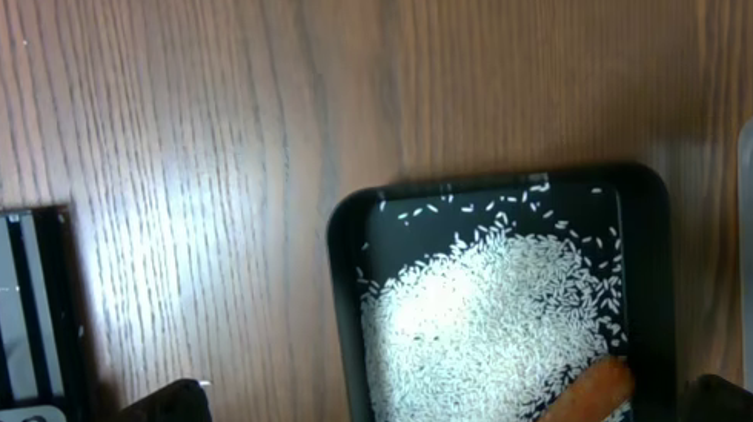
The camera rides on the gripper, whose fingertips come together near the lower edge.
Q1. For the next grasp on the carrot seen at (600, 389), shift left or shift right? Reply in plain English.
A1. The carrot? right.

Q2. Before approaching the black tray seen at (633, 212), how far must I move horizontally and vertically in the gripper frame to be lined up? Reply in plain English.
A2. The gripper should go 0.118 meters to the right and 0.054 meters down.

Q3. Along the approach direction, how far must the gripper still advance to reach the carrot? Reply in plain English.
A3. 0.156 meters along the approach axis.

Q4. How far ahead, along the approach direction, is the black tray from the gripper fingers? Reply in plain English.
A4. Roughly 0.208 meters.

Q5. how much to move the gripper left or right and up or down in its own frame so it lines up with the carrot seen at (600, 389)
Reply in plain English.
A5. The sideways and vertical offset from the gripper's axis to the carrot seen at (600, 389) is 0.096 meters to the right and 0.147 meters down.

